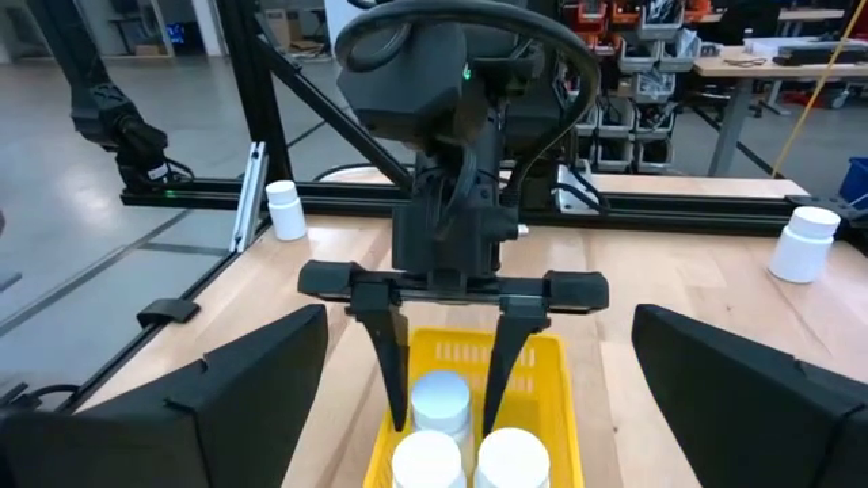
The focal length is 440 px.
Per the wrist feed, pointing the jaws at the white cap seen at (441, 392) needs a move down.
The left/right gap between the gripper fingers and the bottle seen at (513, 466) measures 2.8cm to the right.
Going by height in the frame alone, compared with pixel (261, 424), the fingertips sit higher.
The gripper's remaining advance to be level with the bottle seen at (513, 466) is 7.0cm.
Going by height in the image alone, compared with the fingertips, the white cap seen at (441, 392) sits lower.
